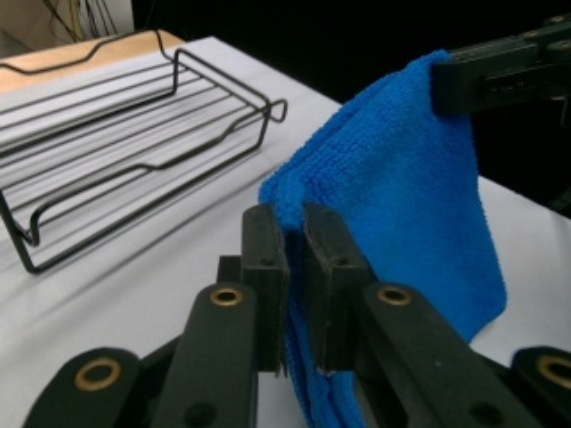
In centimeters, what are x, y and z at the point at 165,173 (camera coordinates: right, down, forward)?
(-8.9, -2.9, 27.7)

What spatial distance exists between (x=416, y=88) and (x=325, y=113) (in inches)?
8.97

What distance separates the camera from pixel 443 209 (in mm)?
193

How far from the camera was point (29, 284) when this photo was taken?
19.2 cm

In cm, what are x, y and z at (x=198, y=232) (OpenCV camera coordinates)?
(-5.6, 1.2, 24.5)

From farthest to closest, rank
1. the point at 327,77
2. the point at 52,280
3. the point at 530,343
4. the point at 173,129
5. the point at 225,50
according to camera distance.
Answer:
the point at 327,77
the point at 225,50
the point at 173,129
the point at 530,343
the point at 52,280

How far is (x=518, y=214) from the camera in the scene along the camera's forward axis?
0.335 m

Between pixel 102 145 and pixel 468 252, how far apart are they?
256 millimetres

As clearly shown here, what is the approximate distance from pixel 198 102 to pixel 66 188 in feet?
0.513

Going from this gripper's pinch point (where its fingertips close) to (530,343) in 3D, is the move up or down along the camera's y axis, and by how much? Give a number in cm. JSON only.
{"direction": "down", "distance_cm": 6.9}

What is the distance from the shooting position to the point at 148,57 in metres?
0.401

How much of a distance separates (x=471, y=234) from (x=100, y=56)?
16.57 inches

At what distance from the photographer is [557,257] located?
0.305m

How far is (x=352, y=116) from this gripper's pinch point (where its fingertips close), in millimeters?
66

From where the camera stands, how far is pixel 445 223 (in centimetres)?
19.6

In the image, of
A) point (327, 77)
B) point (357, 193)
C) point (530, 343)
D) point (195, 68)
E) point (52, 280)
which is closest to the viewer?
point (357, 193)

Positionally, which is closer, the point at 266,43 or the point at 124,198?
the point at 124,198

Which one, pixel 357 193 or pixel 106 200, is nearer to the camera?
pixel 357 193

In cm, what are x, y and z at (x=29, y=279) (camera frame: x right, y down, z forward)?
(-13.7, 3.5, 19.4)

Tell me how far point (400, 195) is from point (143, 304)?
0.140m

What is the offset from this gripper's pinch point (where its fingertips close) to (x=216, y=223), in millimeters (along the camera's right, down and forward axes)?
(-44, -1, 140)

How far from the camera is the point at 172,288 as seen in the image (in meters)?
0.212

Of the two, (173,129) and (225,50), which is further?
(225,50)

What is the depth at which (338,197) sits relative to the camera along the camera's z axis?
5.60 inches

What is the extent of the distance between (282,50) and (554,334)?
3.411 ft

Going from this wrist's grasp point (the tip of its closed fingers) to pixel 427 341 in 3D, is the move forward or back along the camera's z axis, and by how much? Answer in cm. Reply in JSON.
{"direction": "back", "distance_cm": 6.2}

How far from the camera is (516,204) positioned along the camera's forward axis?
345mm
